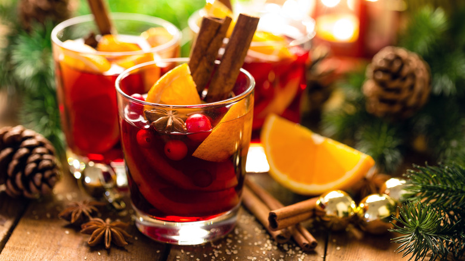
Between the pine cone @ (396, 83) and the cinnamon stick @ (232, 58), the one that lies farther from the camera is the pine cone.
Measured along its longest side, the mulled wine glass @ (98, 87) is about 4.2 in.
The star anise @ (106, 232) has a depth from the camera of 17.4 in.
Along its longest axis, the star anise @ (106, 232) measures 1.1 in.
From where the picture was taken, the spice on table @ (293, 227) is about 18.1 in away.
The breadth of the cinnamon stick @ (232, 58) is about 0.5 in.
